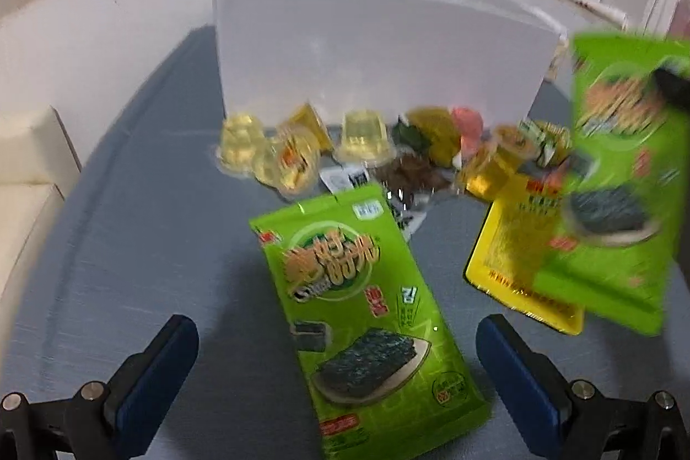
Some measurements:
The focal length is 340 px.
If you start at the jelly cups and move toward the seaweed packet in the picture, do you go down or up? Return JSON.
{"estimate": "down"}
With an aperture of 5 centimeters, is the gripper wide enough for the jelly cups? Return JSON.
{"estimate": true}
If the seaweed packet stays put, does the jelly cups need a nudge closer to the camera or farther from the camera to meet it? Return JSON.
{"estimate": "closer"}
